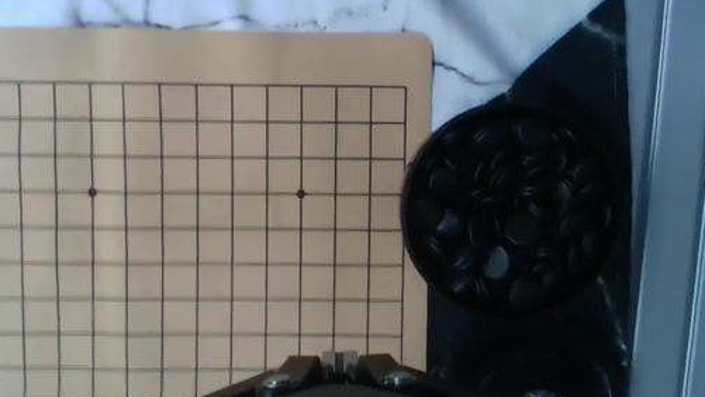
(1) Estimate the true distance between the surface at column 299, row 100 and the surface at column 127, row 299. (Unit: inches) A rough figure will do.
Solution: 7
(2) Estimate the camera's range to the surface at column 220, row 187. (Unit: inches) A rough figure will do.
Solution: 16
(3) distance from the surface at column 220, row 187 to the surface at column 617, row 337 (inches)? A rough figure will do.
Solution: 11
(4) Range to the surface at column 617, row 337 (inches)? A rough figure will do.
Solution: 17
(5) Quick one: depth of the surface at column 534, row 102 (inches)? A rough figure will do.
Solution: 16
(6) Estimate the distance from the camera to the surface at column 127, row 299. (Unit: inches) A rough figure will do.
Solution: 17
